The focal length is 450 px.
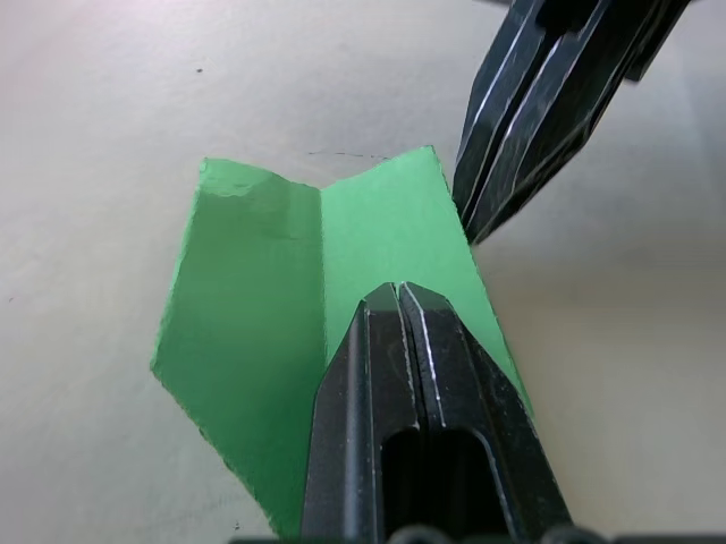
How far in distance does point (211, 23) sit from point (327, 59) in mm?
68

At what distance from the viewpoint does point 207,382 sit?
8.4 centimetres

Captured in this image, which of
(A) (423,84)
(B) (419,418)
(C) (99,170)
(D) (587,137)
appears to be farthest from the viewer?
(A) (423,84)

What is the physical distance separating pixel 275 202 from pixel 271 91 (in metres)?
0.09

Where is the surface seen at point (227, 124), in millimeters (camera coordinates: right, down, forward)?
(-55, -60, 180)

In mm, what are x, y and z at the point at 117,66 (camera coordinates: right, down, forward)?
(-111, -93, 200)

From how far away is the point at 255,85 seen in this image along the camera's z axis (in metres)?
0.19

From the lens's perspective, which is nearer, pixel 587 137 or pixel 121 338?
pixel 587 137

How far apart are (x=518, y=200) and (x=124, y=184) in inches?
5.35

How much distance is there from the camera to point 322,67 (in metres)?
0.20

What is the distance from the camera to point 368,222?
12.8cm

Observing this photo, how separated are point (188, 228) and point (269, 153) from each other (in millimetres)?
67

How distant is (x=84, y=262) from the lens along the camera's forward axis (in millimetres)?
142

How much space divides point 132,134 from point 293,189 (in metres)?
0.09

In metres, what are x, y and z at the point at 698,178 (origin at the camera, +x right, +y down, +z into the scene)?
(0.124, -0.034, 0.163)

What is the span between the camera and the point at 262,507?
0.07m

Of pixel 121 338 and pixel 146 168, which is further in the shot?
pixel 146 168

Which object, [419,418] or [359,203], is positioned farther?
[359,203]

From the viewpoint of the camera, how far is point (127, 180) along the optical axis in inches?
6.39

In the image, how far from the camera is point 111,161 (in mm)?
167

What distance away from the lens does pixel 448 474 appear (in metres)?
0.06

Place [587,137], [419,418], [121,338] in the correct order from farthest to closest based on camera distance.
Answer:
[121,338] > [587,137] > [419,418]

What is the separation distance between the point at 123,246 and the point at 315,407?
0.365 ft
